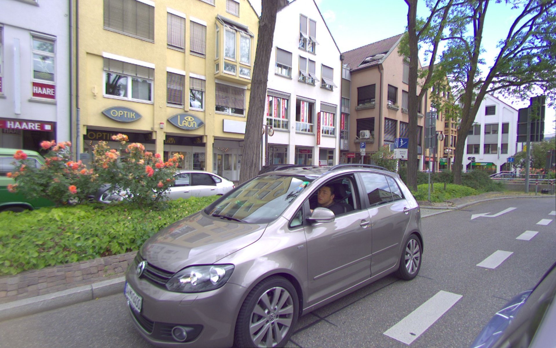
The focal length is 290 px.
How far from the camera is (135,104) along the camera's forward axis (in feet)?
52.4

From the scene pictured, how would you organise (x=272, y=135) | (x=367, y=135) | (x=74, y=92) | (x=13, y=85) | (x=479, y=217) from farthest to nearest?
1. (x=367, y=135)
2. (x=272, y=135)
3. (x=74, y=92)
4. (x=13, y=85)
5. (x=479, y=217)

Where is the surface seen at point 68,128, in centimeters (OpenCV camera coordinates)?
(-986, -197, 1379)

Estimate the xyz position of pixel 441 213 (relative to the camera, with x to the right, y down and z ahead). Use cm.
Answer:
(595, 146, 1024)

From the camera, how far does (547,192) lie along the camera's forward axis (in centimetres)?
1932

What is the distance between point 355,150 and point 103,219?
28.8 m

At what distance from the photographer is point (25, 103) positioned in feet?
42.3

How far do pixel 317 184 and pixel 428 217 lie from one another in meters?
7.79

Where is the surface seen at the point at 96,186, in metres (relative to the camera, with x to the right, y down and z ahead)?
(-3.20, 0.27, 5.17)

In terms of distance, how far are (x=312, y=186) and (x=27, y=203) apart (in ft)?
23.2

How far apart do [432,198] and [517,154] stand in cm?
4268

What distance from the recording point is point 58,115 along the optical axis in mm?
13600

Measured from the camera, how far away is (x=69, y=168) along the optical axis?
18.2ft

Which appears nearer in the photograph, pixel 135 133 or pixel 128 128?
pixel 128 128

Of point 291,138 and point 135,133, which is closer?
point 135,133

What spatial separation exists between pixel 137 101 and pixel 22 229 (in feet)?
44.0

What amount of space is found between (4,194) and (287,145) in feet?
62.5

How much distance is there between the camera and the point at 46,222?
174 inches

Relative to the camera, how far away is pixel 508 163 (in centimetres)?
5139

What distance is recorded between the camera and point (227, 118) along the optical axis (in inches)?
777

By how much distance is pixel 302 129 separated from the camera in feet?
87.6

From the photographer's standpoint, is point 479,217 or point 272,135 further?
point 272,135

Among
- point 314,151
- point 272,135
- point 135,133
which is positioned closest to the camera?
point 135,133
